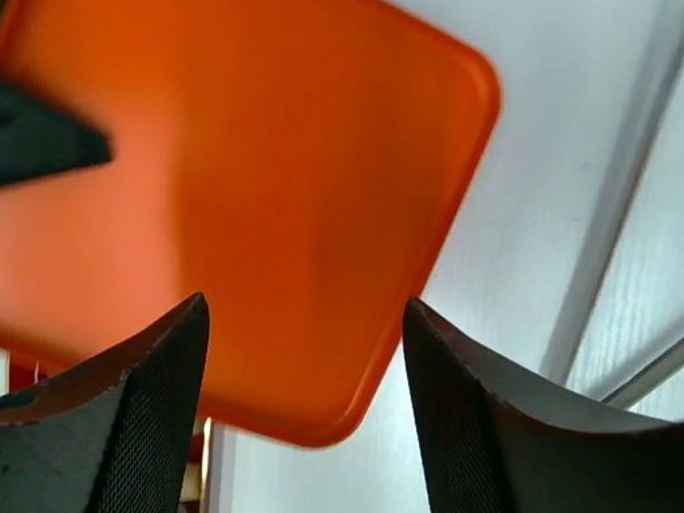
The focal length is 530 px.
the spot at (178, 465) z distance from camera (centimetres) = 11.4
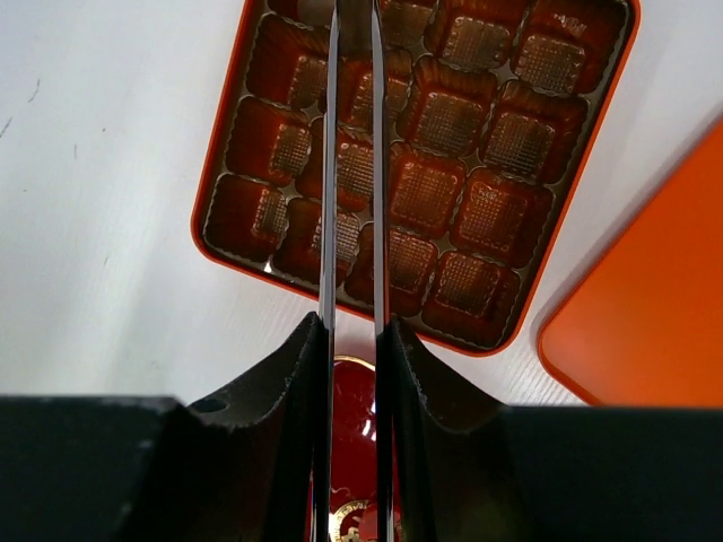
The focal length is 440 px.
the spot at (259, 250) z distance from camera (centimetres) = 25.4
